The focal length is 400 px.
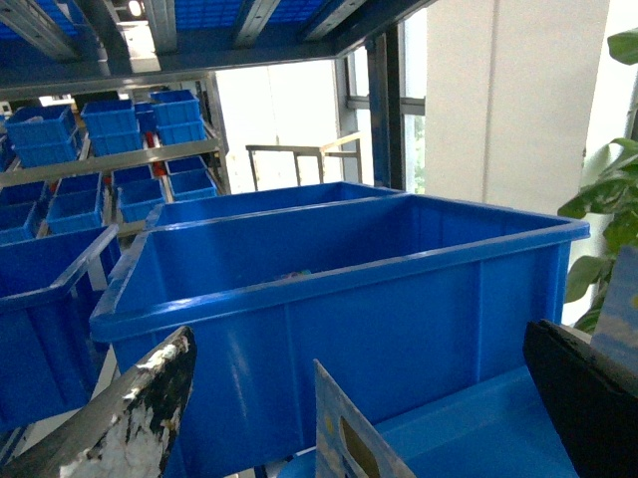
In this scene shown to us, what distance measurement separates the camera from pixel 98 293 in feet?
2.096

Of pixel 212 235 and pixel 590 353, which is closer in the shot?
pixel 590 353

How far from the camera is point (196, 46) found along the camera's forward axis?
2.568 ft

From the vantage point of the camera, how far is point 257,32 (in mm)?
734

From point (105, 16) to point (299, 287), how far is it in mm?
600

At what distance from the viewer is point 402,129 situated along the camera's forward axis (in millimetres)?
862

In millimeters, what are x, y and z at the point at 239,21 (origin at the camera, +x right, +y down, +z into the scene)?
(-159, -406, 713)

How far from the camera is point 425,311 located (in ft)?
1.248

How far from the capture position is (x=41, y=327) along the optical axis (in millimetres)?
483

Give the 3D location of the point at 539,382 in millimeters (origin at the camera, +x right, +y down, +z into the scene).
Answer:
(51, 33, 96)

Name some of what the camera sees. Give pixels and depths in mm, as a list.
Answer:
- potted plant (608,199): 941 mm

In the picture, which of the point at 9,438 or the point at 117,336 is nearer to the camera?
the point at 117,336

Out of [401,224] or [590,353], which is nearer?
[590,353]

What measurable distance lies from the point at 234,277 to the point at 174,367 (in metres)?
0.592

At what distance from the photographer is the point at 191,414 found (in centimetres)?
32.2

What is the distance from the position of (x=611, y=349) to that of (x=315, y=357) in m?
0.266

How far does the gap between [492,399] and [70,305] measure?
513 mm

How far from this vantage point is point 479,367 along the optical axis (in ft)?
1.388
